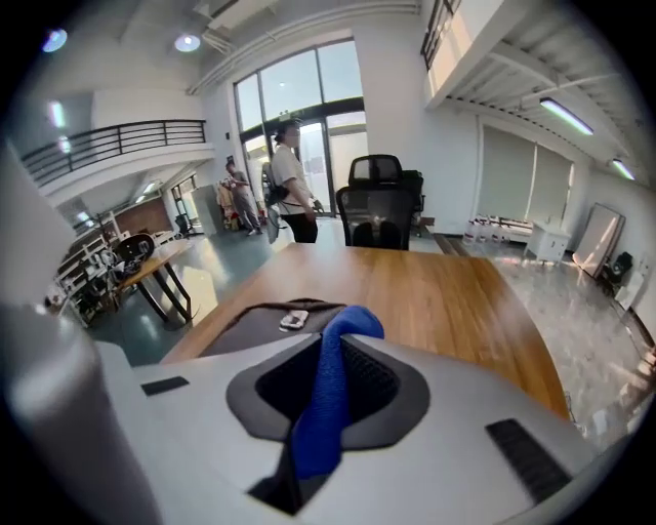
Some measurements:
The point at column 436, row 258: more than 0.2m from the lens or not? yes
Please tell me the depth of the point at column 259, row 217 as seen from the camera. 4.20m
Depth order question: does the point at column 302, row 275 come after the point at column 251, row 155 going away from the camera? no
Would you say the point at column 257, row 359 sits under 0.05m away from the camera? no
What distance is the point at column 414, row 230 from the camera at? 2.96m
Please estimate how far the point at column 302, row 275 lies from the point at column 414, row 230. 3.09m
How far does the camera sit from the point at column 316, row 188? 3.89m
